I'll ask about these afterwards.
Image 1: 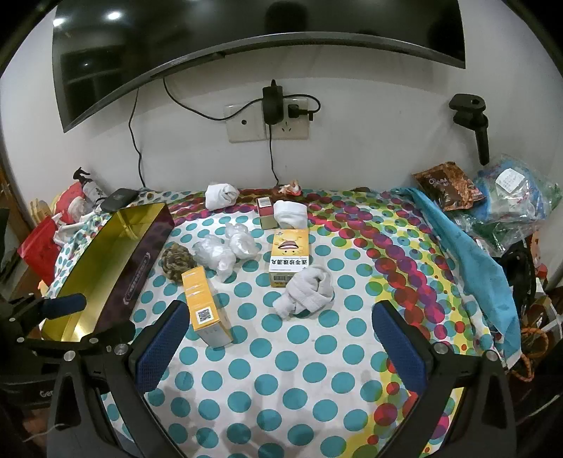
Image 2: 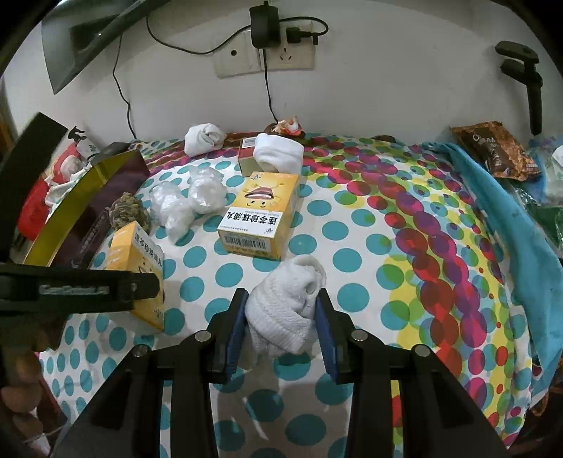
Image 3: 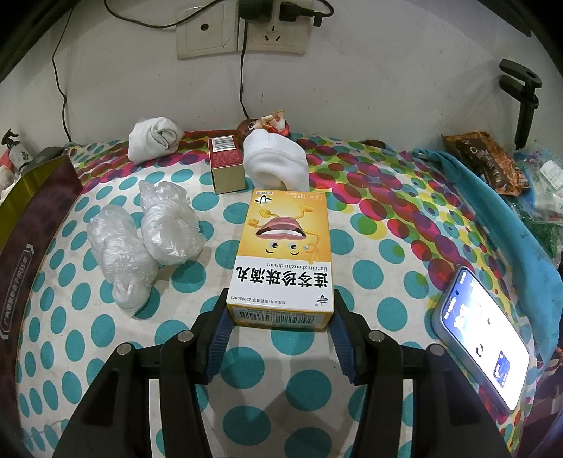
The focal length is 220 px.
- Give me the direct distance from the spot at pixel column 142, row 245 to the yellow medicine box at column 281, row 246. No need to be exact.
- 0.08 meters
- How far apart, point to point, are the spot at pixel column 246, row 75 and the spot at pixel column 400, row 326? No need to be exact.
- 0.31 meters
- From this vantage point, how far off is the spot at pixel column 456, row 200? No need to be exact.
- 0.22 meters
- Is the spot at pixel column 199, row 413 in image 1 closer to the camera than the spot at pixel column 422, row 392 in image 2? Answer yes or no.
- no
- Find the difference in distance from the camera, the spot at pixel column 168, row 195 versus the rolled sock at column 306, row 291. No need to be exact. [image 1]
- 0.29 meters
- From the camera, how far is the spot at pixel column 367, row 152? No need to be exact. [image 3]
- 0.26 meters
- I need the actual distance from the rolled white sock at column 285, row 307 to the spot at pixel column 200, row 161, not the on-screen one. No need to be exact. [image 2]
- 0.30 meters
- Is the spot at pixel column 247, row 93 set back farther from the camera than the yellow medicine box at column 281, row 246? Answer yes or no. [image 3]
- yes
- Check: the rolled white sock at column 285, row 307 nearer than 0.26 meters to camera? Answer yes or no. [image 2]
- yes
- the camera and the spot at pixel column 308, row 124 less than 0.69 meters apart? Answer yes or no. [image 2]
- yes
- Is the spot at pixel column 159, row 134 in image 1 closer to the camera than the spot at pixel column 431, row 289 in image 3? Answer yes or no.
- no
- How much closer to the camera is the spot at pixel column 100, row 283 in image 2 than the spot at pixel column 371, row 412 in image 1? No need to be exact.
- 0.07 meters
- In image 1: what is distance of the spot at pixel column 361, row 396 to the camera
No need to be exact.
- 0.16 meters
